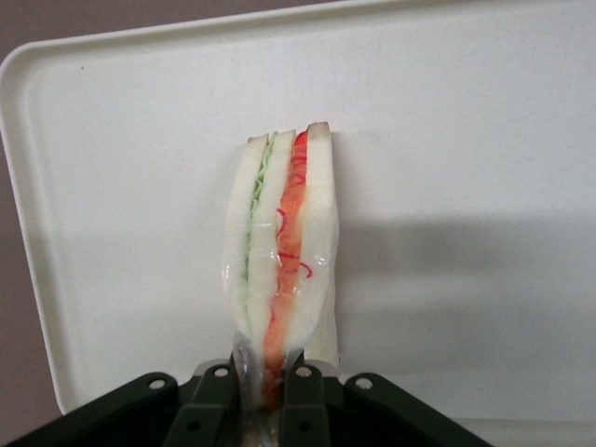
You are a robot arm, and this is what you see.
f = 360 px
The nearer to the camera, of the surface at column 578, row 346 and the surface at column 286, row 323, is the surface at column 286, row 323.
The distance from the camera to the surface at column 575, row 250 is 20 cm.
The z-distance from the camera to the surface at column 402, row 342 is 22 cm.
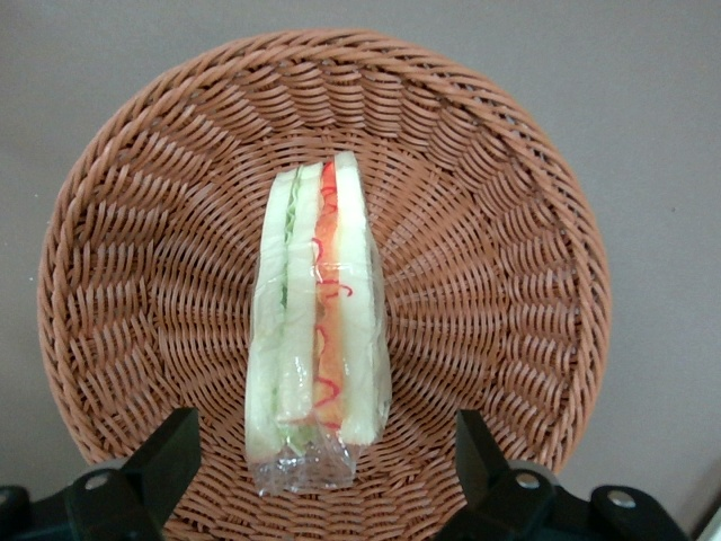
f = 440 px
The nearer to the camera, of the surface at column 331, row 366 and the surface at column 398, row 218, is the surface at column 331, row 366.
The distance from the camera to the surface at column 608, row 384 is 28 cm.
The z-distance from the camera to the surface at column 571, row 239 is 21 cm.
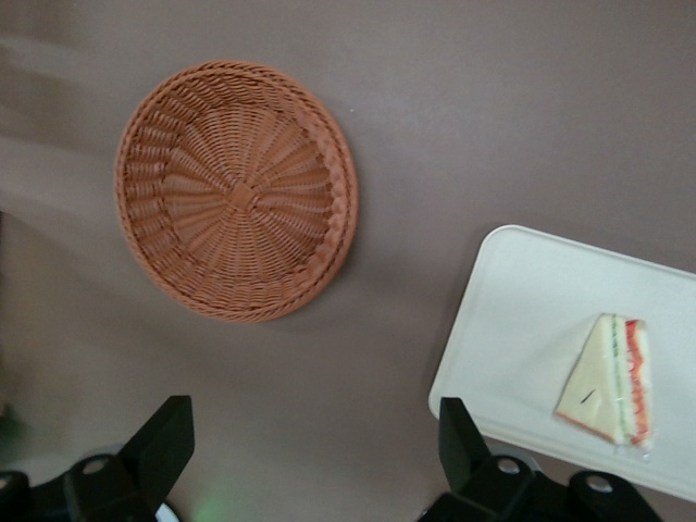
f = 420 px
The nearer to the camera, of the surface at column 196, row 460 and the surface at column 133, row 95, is the surface at column 133, row 95.
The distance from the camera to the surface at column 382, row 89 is 48 cm.
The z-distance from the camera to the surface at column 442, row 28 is 46 cm.
